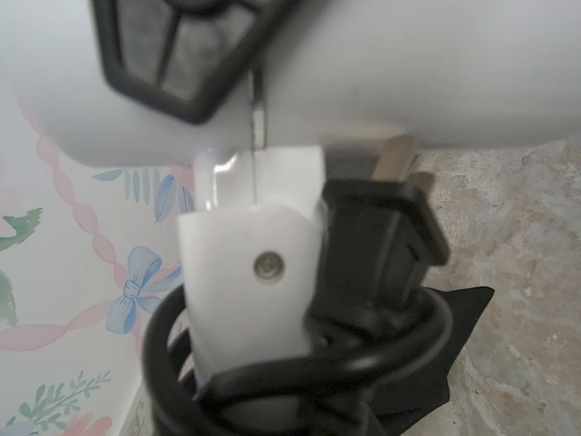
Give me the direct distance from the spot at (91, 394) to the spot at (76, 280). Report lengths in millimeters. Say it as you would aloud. One hundred seventy-seven millimetres
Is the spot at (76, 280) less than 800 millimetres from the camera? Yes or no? Yes
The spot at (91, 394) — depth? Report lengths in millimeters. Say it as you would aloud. Five hundred twenty millimetres
